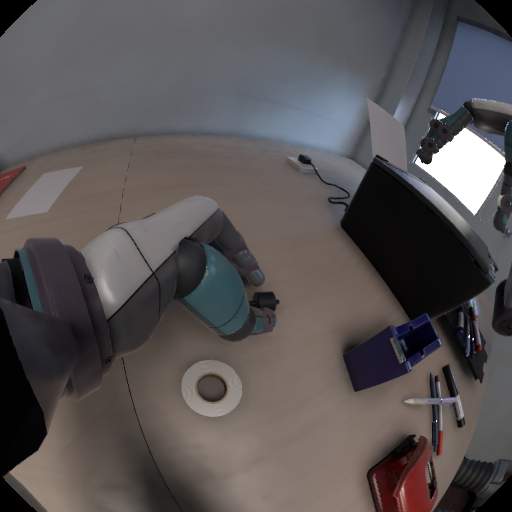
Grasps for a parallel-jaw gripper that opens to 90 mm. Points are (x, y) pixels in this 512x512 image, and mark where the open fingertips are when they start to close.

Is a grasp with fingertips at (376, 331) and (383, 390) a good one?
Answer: Yes

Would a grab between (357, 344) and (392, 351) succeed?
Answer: Yes

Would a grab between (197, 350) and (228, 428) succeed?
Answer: Yes

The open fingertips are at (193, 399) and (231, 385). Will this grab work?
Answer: No

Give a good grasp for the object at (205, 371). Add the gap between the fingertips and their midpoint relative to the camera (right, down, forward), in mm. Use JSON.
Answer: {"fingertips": [[175, 370], [248, 405]], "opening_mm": 75, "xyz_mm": [-41, 122, 155]}

